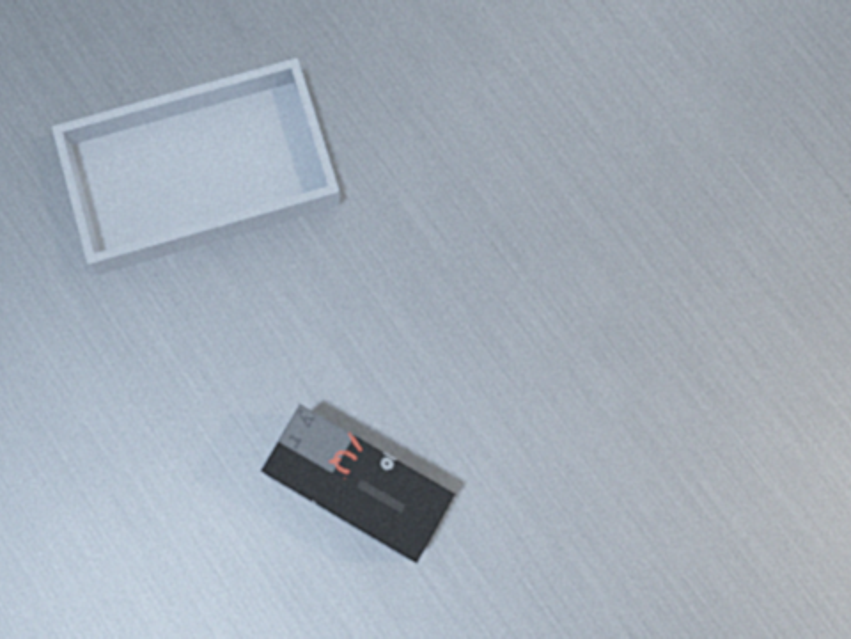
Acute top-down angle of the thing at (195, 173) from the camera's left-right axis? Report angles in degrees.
18
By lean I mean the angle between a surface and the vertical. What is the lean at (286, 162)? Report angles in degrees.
90
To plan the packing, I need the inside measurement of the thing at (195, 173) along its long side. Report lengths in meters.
0.08
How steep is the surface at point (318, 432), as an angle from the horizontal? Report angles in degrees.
0
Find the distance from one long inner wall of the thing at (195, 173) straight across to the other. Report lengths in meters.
0.04
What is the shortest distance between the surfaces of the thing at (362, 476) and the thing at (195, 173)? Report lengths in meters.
0.07
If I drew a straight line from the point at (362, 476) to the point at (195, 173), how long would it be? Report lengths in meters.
0.12
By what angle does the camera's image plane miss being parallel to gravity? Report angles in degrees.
78
